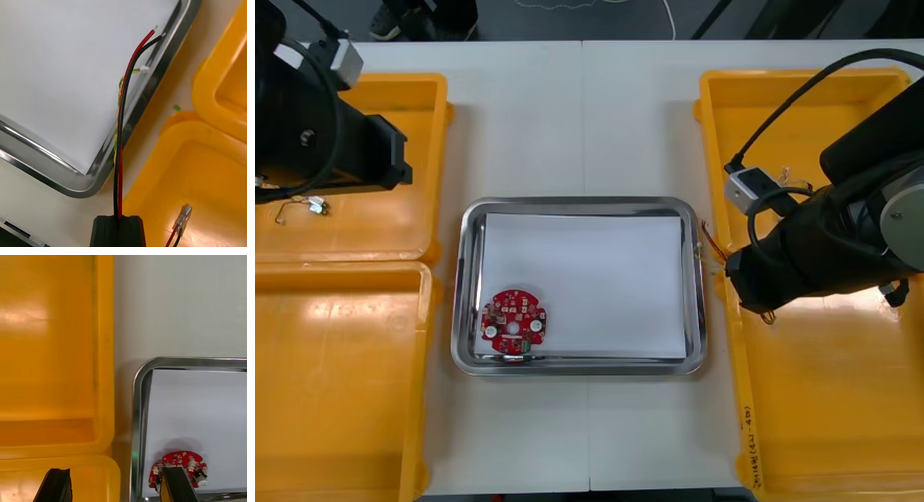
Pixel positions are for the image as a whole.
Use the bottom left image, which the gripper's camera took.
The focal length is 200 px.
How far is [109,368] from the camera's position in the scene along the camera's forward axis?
216 millimetres

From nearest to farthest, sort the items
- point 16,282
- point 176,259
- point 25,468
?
point 25,468
point 16,282
point 176,259

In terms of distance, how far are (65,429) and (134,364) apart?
0.420 ft

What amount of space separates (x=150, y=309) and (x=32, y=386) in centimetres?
19.3

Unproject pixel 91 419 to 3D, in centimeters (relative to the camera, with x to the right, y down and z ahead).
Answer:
(-4.6, 5.9, 28.9)

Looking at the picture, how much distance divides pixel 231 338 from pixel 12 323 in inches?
12.09

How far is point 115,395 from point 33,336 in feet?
0.448

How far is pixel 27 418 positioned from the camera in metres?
0.278

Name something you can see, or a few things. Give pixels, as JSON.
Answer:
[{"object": "board", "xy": [181, 464]}]

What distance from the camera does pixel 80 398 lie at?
0.931ft

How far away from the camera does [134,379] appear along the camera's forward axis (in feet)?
0.861

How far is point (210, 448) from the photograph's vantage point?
32.7 cm

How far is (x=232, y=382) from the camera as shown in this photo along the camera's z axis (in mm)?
312

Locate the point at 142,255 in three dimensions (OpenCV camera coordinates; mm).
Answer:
(25, -162, 267)

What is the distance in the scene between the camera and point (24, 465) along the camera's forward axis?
222 millimetres

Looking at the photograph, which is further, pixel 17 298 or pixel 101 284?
pixel 17 298

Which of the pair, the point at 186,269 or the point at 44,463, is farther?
the point at 186,269

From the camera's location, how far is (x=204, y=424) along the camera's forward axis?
1.043 feet
